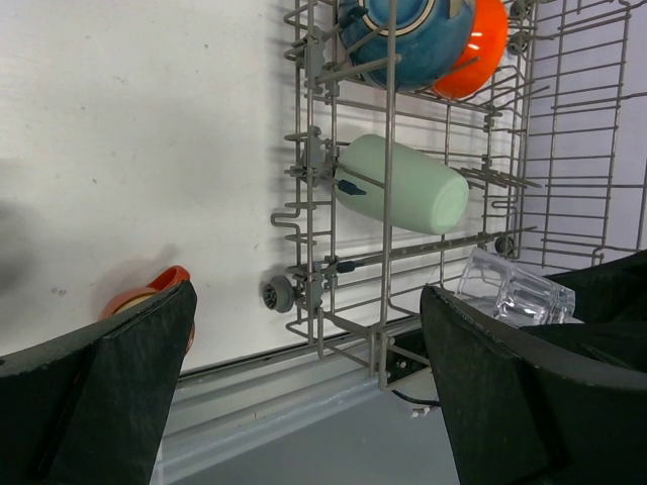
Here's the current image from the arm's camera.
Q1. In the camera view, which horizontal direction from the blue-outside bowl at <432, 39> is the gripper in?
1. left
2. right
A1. 1.

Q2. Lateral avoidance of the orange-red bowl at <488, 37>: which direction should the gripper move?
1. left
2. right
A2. 1.

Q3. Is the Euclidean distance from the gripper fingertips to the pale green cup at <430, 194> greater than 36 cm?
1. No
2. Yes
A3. 1.

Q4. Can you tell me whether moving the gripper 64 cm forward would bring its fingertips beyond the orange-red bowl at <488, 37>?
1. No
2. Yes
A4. 2.

